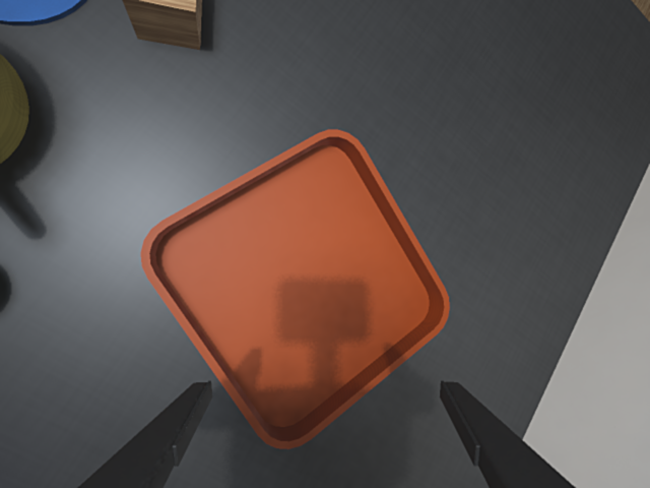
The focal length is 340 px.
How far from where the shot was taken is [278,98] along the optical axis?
0.244 metres

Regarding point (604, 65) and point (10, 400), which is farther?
point (604, 65)

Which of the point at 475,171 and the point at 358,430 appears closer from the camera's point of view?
the point at 358,430

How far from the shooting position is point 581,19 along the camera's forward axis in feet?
1.081

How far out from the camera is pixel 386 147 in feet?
0.875

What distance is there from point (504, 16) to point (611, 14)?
0.135 metres

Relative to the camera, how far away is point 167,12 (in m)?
0.195

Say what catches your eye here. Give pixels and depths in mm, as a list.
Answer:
- tray [299, 285]: 241 mm

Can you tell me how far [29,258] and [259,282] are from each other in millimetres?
133

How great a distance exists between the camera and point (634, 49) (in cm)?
34.9

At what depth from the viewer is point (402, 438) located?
262mm

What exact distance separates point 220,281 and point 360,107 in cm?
16.4

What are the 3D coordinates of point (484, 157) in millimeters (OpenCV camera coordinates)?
(136, -74, 293)

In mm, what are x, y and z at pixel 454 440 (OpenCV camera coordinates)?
(104, 157, 275)

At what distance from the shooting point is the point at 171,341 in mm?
219

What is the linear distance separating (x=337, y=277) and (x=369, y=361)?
2.64 inches

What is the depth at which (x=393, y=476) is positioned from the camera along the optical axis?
0.259 meters

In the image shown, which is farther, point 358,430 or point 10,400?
point 358,430
